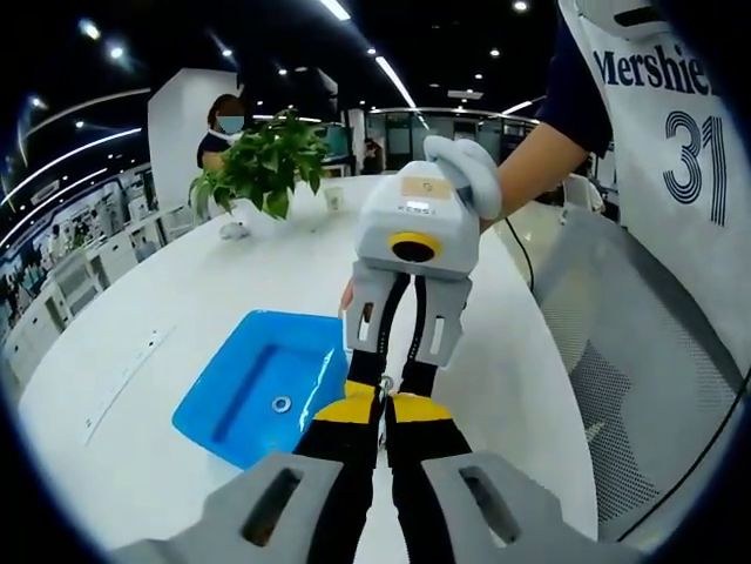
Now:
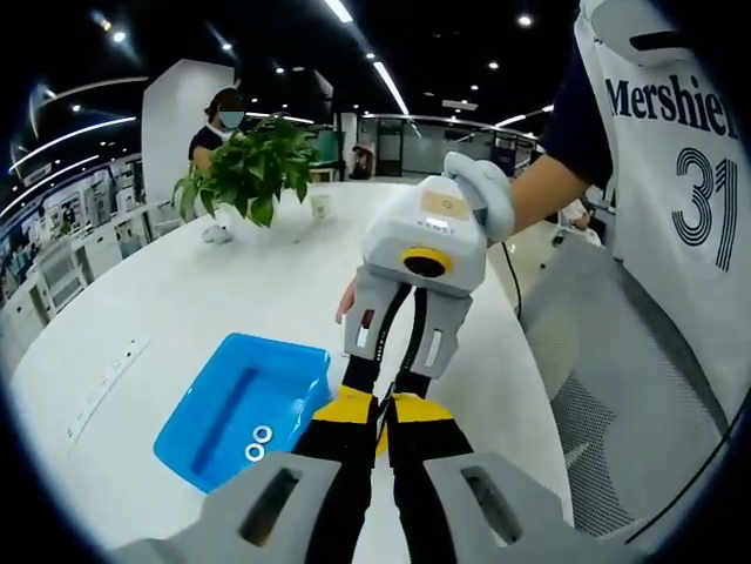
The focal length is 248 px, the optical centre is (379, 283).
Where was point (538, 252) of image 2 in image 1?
[551, 233]
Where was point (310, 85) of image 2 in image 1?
[314, 84]
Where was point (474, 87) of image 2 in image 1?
[478, 76]
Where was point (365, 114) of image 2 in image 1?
[372, 110]
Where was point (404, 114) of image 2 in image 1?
[410, 107]
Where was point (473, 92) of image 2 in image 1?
[477, 81]
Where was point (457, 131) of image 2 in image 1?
[465, 120]
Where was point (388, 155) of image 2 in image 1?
[399, 149]
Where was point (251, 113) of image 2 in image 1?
[257, 116]
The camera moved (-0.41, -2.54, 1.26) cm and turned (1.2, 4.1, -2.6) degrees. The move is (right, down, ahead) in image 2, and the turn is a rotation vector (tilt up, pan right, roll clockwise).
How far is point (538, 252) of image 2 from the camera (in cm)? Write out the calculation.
Same point in image 1: (551, 233)
Lens distortion: too large to triangulate
Estimated depth ≈ 275.7 cm
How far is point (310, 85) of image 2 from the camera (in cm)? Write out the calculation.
Same point in image 1: (314, 84)
Lens distortion: too large to triangulate
Estimated depth ≈ 126.9 cm
